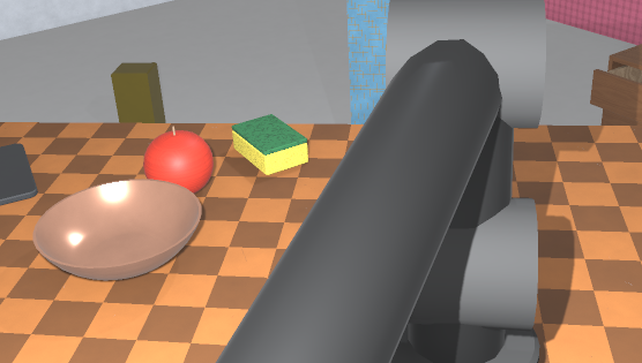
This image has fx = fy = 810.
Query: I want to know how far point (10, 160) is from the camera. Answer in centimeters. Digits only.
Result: 103.5
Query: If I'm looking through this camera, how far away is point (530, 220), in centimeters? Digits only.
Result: 58.2
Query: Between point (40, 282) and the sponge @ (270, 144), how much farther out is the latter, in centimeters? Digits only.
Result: 17.2
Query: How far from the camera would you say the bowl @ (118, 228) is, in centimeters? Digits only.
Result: 88.2
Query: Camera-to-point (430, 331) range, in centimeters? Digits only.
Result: 62.2
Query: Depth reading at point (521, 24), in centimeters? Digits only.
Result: 55.5
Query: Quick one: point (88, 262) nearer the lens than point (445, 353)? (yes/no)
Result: no
